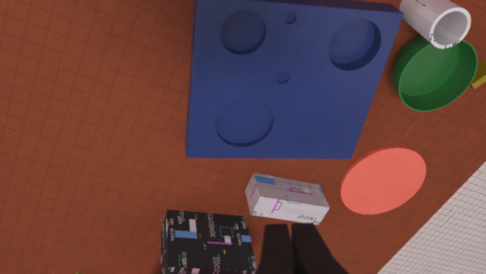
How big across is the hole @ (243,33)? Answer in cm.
3.6

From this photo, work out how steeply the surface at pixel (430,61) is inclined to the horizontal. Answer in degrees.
0

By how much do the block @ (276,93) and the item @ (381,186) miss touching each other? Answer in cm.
2.9

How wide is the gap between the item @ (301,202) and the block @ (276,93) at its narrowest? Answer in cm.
3.6

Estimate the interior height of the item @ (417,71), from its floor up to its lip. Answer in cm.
2.1

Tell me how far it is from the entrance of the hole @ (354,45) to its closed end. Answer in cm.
1.3

